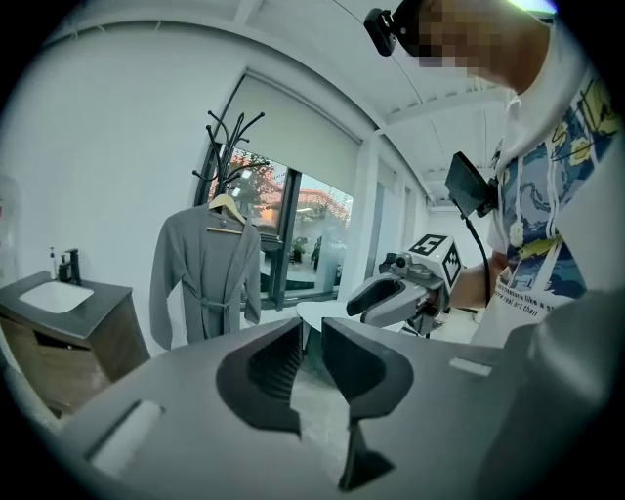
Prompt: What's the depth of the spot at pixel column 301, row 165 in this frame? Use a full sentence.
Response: The distance between the lens and the spot at pixel column 301, row 165 is 4.0 feet.

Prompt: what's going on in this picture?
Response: a person in a patterned top holds a gripper device in a bright white room with a grey garment on a coat rack, a small sink and a big window.

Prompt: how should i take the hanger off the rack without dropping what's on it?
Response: grip near the hook, lift up gently

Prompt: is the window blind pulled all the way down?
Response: no, only partway

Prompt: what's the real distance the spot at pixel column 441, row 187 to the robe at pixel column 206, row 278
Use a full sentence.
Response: The estimated distance from the robe at pixel column 206, row 278 to the spot at pixel column 441, row 187 is 13.8 feet.

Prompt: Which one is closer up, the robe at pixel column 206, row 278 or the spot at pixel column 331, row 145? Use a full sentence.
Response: Comparing the robe at pixel column 206, row 278 with the spot at pixel column 331, row 145, the nearer to the camera is the robe at pixel column 206, row 278.

